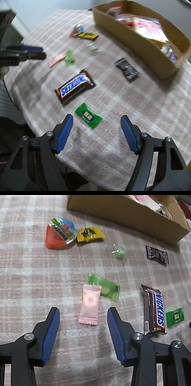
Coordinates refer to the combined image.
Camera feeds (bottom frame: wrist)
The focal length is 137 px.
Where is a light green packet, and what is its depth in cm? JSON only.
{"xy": [104, 286], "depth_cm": 17.6}
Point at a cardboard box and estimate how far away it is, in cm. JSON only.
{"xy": [121, 214], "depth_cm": 20.8}
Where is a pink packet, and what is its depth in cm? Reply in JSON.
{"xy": [89, 305], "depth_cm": 15.9}
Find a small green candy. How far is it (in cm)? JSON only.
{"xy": [119, 252], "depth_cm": 19.6}
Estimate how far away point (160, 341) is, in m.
0.166
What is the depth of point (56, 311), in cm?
11.7
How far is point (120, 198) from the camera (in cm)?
17.6
